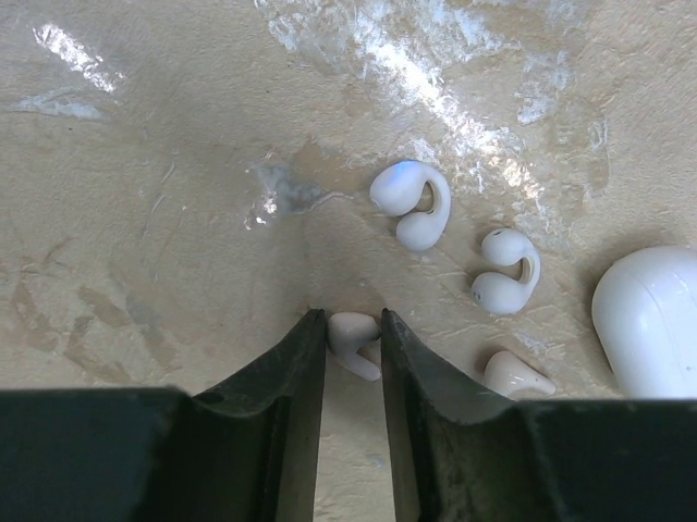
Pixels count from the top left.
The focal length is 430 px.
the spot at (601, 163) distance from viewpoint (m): 0.135
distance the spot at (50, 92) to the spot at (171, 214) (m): 0.047
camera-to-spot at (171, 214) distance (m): 0.136
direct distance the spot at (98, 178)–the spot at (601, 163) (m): 0.158
